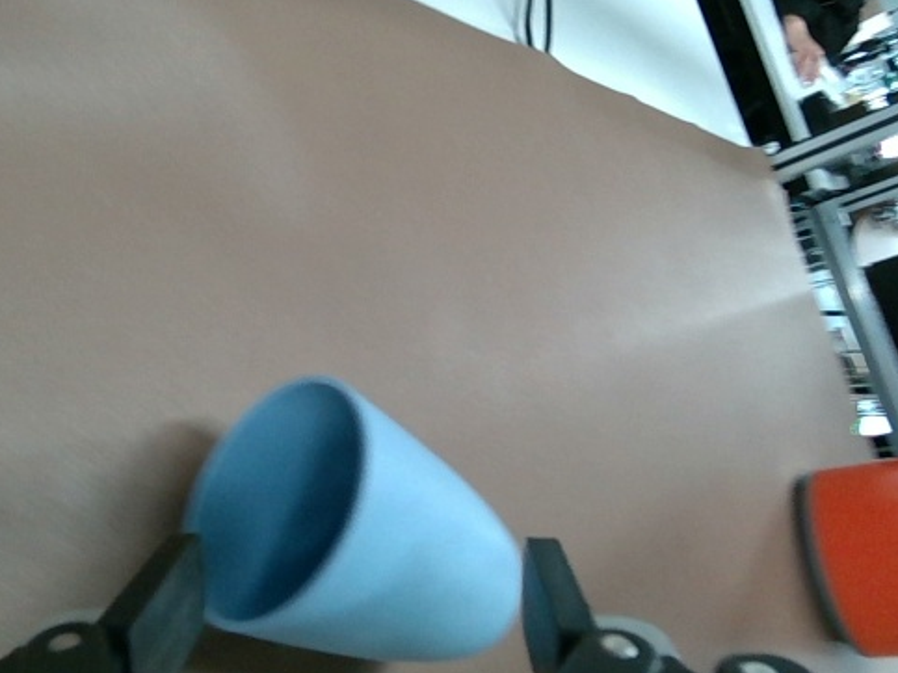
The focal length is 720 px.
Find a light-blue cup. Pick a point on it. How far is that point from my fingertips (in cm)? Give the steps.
Where the fingertips would meet: pixel (364, 592), depth ≈ 16.4 cm
Light-blue cup: pixel (348, 543), depth ≈ 17.6 cm
Forward = object depth - fingertip depth = 17.6 - 16.4 = 1.2 cm
Right of the fingertips ≈ -0.5 cm
Down from the fingertips ≈ -0.8 cm
Distance = √(forward² + right² + down²) = √(1.2² + (-0.5)² + (-0.8)²) = 1.5 cm
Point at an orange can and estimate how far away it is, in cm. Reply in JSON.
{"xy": [897, 534], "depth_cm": 62.9}
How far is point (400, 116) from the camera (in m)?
0.404
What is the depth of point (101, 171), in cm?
25.2
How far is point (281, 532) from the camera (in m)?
0.225
